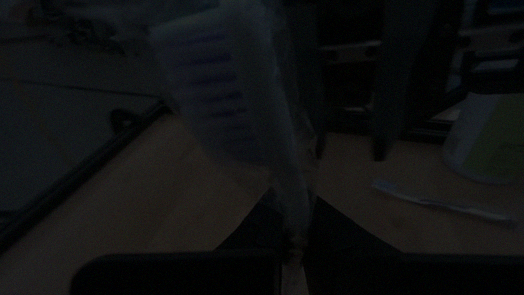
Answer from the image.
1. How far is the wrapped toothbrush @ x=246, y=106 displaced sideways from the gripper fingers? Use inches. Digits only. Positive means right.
-0.6
